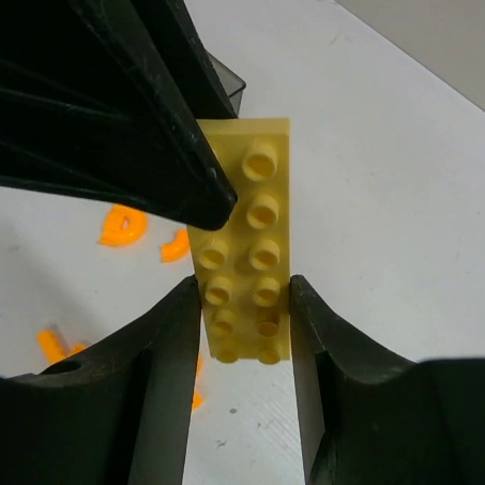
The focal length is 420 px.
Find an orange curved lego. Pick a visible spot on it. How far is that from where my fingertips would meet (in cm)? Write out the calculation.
Where the fingertips would meet: at (246, 286), depth ≈ 14.9 cm
Orange curved lego: at (124, 227), depth ≈ 41.4 cm
Forward = object depth - fingertip depth = 41.4 - 14.9 = 26.5 cm
Right of the fingertips ≈ -12.8 cm
Down from the fingertips ≈ -2.3 cm
Total distance = sqrt(forward^2 + right^2 + down^2) = sqrt(26.5^2 + (-12.8)^2 + (-2.3)^2) = 29.5 cm
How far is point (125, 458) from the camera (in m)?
0.066
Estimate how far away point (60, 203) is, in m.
0.419
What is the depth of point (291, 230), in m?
0.442
